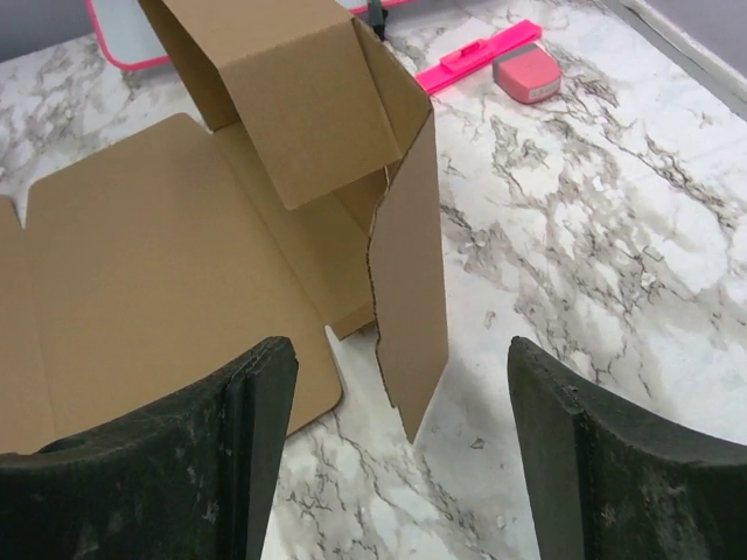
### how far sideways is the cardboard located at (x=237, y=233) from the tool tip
5.3 inches to the left.

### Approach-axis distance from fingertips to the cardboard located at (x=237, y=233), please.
8.0 inches.

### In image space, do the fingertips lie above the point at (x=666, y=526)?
Yes.

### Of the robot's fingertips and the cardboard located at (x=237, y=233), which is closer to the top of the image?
The cardboard located at (x=237, y=233).

